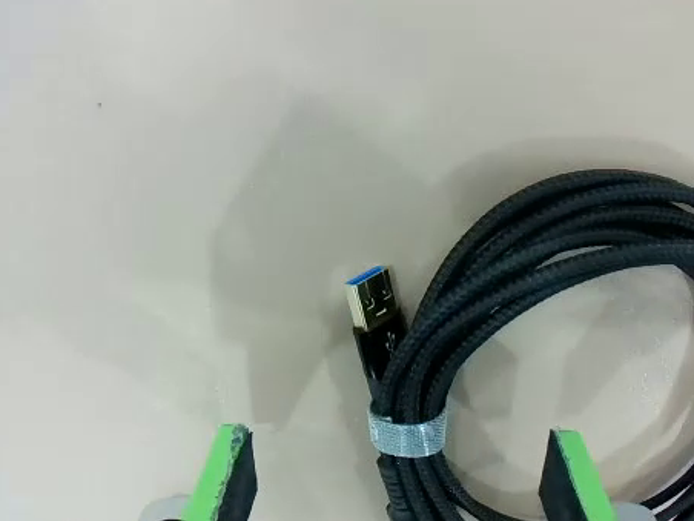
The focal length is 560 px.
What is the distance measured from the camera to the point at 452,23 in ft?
0.401

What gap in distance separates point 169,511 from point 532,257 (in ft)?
0.318

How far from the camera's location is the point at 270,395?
0.519ft

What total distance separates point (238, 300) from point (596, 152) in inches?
4.00

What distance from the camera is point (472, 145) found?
0.432ft

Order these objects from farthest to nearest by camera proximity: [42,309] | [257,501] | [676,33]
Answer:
[257,501] > [42,309] > [676,33]

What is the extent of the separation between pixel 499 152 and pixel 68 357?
0.457 ft

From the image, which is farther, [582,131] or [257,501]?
[257,501]

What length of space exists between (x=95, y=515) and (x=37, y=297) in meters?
0.090

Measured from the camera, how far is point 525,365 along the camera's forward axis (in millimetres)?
151

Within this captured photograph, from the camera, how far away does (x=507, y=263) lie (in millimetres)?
124

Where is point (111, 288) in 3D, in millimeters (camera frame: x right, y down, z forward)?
(-67, 7, 149)

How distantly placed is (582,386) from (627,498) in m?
0.058

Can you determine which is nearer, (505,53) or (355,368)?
(505,53)

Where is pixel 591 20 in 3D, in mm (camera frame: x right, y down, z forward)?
(59, -60, 119)

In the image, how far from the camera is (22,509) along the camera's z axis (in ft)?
0.605

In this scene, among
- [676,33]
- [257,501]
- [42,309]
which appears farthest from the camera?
[257,501]

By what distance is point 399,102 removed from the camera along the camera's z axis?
0.129 meters

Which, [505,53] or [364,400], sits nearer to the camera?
[505,53]

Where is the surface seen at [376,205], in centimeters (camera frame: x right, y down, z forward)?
(0.7, -1.4, 13.8)

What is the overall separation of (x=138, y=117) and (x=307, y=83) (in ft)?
0.145

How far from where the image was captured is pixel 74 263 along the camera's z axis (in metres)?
0.147

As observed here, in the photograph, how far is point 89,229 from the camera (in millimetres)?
143
